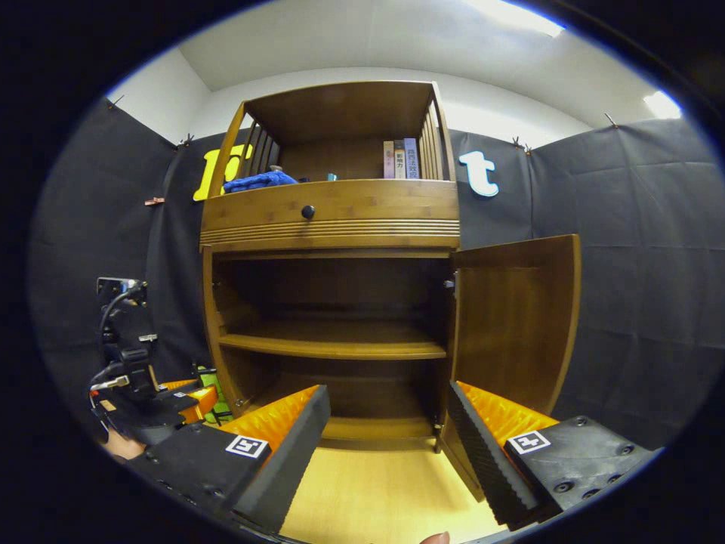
**Tell me the distance from the camera to the wooden shoe cabinet at [330, 227]. Answer in mm. Just the number.**
443

**I want to know how far the blue cloth at [258, 181] is from the camera. Answer in mm. Just the number.**
498

**What's the distance to the spot at [507, 224] from the camera position (mm)? Just the number.**
966

**what is distance of the shelf at [334, 347] to the camera
Answer in mm. Just the number.**
494

**Camera-wise, the spot at [289, 203] or the spot at [469, 288], which is closer?**
spot at [469, 288]

**What distance is the spot at [530, 433] from the camera at (mm)? Just the number.**
56

**Checking: how far is the spot at [343, 435] from my camera right now (mm)? Just the number.**
491

**Are the camera and the spot at [381, 307] less than 1500 mm apart?**
yes

